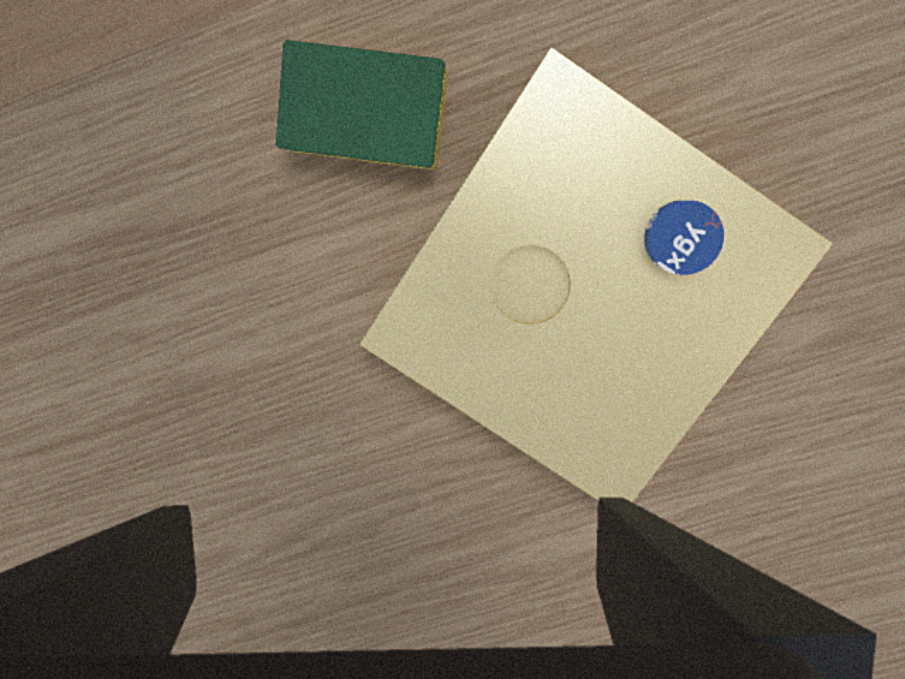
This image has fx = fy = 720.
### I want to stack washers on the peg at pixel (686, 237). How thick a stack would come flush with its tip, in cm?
1.2 cm.

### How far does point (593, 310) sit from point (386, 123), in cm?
15.3 cm.

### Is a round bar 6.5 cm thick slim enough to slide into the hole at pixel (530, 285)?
No.

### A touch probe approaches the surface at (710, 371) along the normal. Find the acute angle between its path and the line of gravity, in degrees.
0 deg.

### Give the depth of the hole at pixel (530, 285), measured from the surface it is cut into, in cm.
0.7 cm.

